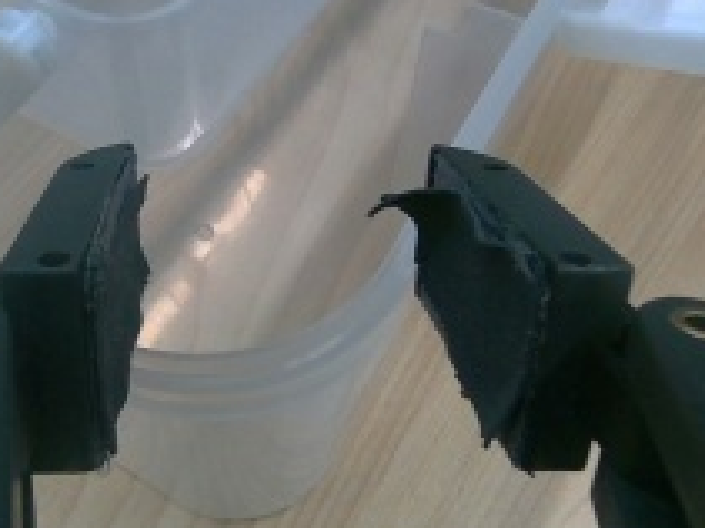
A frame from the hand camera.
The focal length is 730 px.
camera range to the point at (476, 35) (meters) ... 0.30
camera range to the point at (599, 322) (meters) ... 0.09
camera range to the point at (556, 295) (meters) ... 0.08
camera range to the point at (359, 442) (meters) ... 0.20
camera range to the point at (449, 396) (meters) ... 0.21
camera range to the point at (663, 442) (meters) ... 0.07
